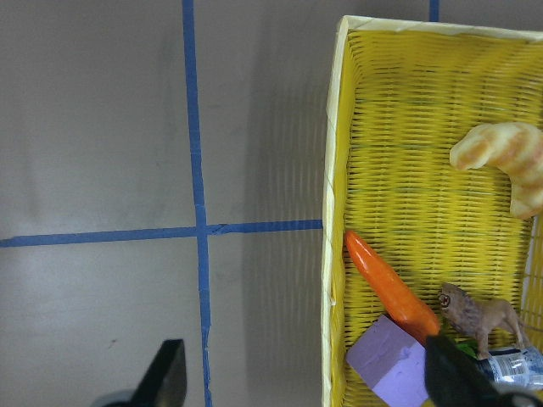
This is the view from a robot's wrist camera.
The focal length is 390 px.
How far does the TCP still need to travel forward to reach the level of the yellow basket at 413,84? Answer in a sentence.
The along-axis distance from the fingertips to the yellow basket at 413,84 works out to 24.1 cm.
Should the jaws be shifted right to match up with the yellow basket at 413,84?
Yes
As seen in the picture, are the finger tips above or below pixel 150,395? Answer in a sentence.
The finger tips appear above pixel 150,395 in the picture.
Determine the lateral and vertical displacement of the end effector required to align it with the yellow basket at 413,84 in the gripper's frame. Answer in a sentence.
Aligning the claw with the yellow basket at 413,84 in the gripper's frame takes 12.3 cm right and 15.1 cm up.
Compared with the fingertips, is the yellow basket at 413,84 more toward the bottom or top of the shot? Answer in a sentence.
The yellow basket at 413,84 is nearer the top of the shot than the fingertips.
